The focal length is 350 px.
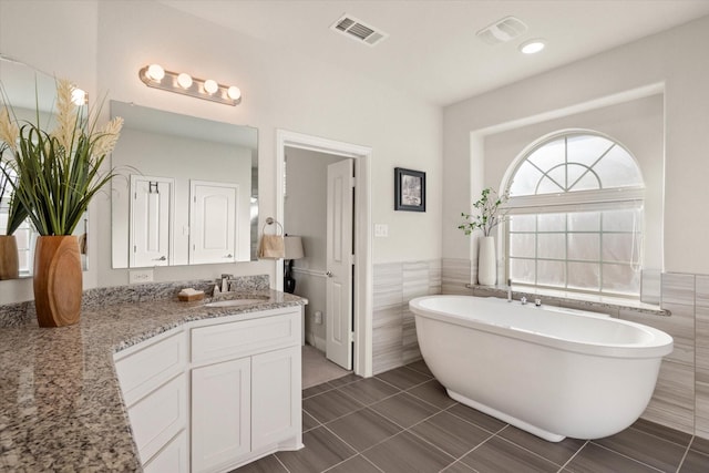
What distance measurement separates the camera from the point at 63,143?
1.44 metres

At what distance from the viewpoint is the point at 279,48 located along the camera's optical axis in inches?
104

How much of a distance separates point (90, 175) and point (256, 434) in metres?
1.56

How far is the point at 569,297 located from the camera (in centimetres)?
292

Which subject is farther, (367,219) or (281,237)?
(367,219)

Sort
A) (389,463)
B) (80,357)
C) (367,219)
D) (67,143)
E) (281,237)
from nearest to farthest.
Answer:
1. (80,357)
2. (67,143)
3. (389,463)
4. (281,237)
5. (367,219)

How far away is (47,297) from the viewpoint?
145 centimetres

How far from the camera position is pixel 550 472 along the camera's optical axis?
1920 millimetres

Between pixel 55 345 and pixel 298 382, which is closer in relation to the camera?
pixel 55 345

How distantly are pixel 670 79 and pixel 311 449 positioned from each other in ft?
11.1

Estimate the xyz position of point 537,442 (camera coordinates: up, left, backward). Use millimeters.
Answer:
(-1278, -1137, -2189)

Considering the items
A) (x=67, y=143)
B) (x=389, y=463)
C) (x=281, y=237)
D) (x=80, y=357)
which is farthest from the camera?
(x=281, y=237)

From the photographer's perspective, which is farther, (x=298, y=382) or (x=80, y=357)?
(x=298, y=382)

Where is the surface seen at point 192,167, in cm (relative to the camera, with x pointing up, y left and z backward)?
(44, 105, -228)

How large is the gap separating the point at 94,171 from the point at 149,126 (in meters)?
0.64

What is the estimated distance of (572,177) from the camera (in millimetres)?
3164

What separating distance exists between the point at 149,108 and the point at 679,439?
3.90m

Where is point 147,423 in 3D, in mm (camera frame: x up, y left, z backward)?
(-760, 839, -1434)

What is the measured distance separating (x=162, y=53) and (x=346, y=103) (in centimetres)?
143

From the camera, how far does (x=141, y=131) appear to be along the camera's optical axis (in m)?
2.09

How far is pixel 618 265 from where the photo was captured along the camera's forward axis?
2879mm

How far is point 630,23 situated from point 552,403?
251 cm

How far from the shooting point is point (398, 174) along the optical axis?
11.2 feet
